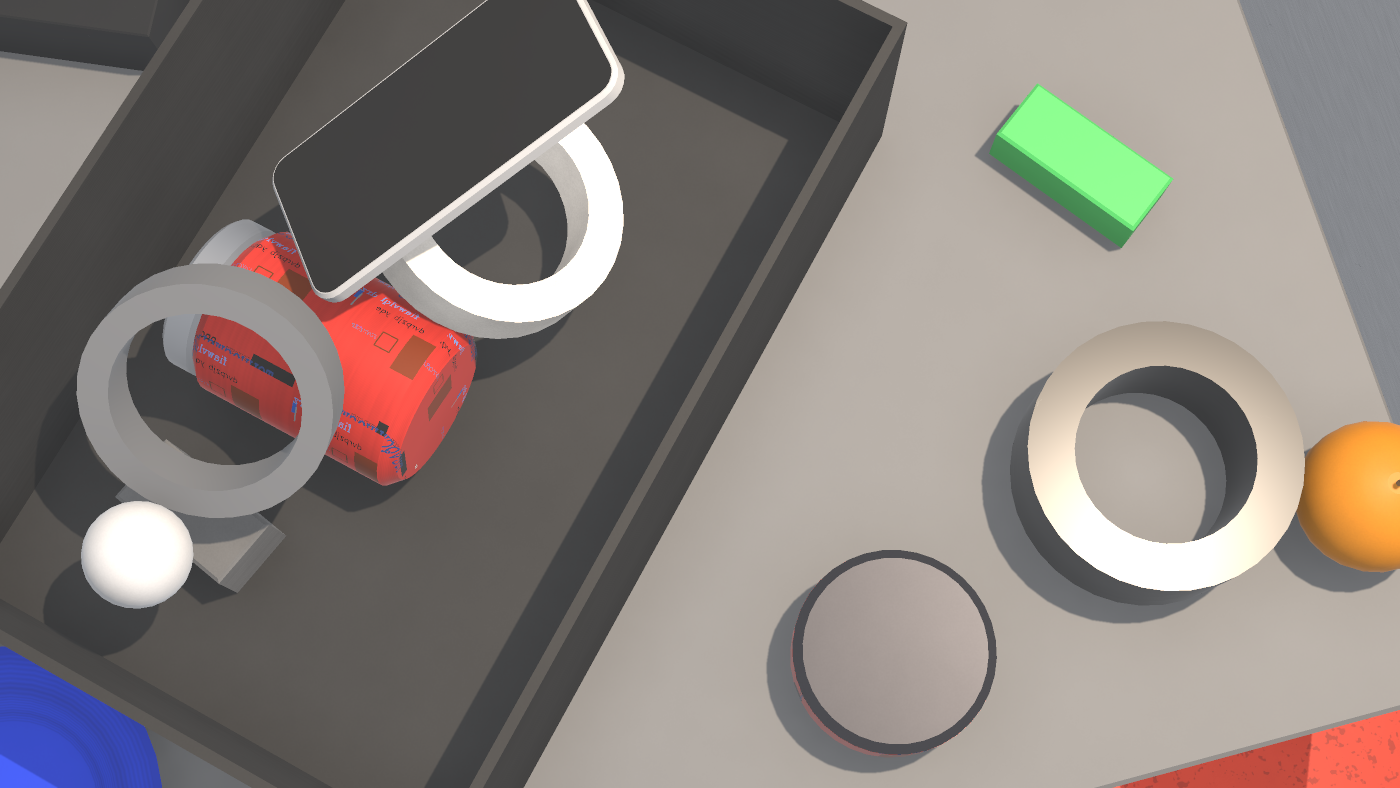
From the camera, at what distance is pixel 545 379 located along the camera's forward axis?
802 millimetres

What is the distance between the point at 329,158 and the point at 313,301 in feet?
0.194

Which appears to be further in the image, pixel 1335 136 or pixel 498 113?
pixel 1335 136

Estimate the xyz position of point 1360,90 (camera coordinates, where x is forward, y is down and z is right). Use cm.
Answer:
(99.3, -16.9, 36.8)

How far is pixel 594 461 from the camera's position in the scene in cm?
79.3

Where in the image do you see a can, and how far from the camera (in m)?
(893, 653), 0.739 m

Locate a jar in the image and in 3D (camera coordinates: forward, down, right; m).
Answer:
(373, 344), at (0.728, -0.020, -0.133)

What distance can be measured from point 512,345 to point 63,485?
208mm

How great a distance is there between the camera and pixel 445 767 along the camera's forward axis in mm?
762

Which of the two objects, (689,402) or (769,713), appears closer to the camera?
(689,402)

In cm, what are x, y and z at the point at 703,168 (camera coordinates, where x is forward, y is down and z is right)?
(82.5, -10.4, 0.2)

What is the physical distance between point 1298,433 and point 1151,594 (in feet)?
0.299

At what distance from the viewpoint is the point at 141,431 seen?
0.724 m

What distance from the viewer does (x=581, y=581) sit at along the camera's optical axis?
78.0 cm

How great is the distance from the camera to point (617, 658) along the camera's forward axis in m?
0.775

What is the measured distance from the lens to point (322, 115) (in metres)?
0.834

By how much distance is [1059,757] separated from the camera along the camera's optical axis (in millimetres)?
762

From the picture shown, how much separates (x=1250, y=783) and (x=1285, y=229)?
69.3 centimetres

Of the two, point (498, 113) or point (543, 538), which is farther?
point (543, 538)
